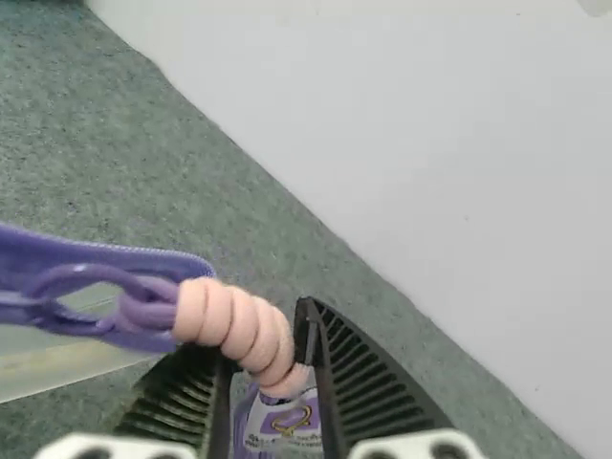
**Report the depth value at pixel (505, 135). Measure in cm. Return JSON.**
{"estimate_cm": 43}

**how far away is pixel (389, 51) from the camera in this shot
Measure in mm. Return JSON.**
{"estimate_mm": 424}

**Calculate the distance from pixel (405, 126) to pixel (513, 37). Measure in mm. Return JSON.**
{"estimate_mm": 123}

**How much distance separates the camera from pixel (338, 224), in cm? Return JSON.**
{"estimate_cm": 54}

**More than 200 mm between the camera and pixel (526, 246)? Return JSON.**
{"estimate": true}

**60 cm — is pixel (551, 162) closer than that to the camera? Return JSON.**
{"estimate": true}

